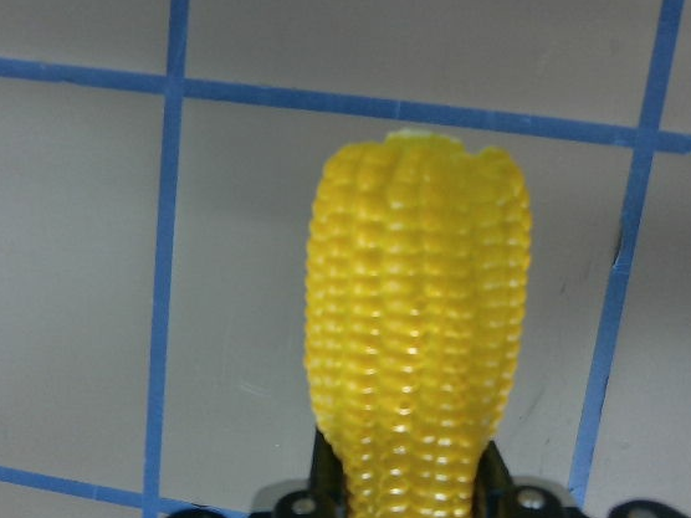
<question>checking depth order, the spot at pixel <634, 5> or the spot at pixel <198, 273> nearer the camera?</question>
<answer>The spot at pixel <634, 5>.</answer>
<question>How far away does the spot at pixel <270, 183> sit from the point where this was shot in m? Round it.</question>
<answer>0.30 m.</answer>
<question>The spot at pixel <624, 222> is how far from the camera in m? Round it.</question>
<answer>0.28 m.</answer>
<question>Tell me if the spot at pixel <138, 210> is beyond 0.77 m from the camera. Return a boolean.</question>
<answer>False</answer>
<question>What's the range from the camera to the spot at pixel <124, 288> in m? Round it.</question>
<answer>0.32 m.</answer>
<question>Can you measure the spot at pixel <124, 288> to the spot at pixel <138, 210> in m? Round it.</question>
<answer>0.04 m.</answer>
